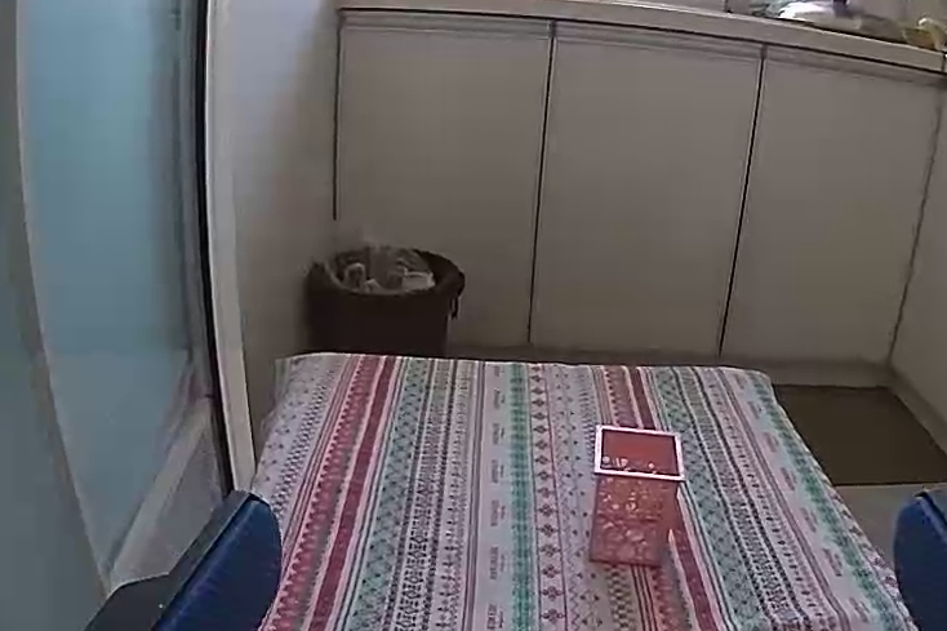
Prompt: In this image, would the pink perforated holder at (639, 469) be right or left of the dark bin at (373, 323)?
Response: right

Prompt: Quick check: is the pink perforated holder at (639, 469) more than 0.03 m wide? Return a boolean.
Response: true

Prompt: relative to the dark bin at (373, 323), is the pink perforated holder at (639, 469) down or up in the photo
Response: down

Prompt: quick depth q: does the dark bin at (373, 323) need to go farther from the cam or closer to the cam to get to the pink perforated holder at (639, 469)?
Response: closer

